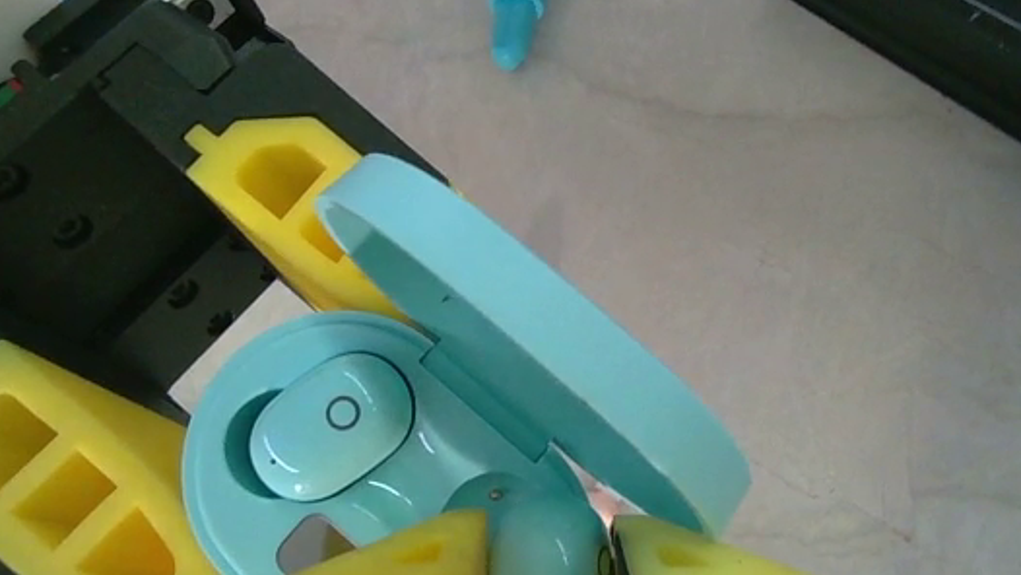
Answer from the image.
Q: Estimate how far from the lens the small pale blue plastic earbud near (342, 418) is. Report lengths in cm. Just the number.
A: 9.4
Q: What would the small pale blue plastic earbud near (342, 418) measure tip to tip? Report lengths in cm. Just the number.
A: 2.2
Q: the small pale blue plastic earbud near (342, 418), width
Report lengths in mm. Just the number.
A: 14
